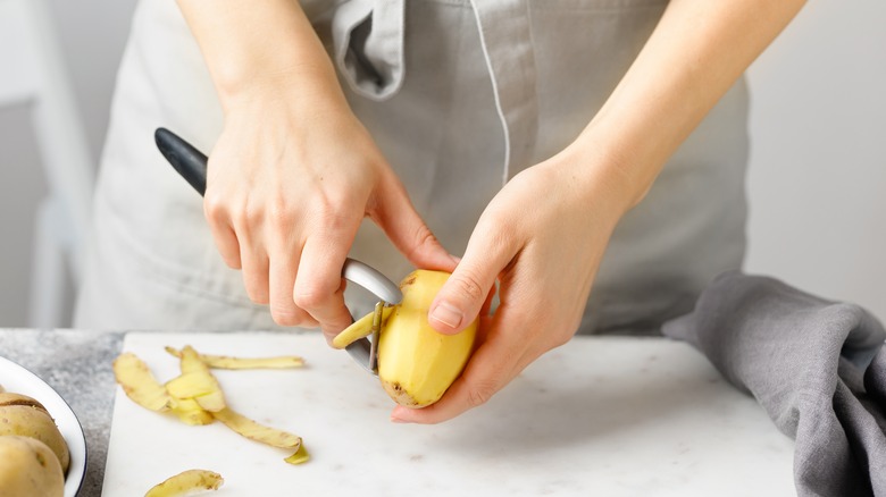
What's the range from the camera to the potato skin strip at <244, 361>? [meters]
around 0.905m

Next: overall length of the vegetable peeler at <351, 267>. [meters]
around 0.157m

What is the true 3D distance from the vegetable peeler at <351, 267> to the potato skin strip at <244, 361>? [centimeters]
around 12.3cm

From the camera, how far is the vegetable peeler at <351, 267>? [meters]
around 0.816m

